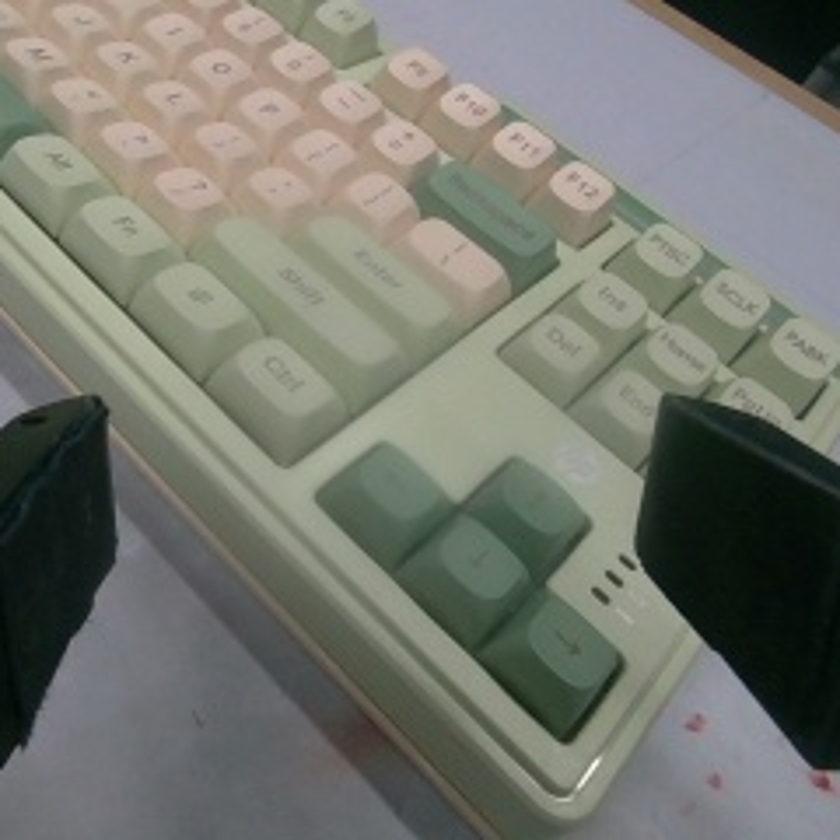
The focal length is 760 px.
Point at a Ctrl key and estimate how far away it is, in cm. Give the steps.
Location: (271, 390)
Endpoints: (236, 356), (320, 440)
Size in the image = sqrt((320 - 236)^2 + (440 - 356)^2) = 119 px
Actual size ≈ 2.2 cm
Depth = focal length * actual size / size in the image = 760 * 2.2 / 119 = 14.1 cm
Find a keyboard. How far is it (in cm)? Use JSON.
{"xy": [383, 320], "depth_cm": 15.8}
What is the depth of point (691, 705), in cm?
15.5
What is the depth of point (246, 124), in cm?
18.7
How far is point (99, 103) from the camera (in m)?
0.176
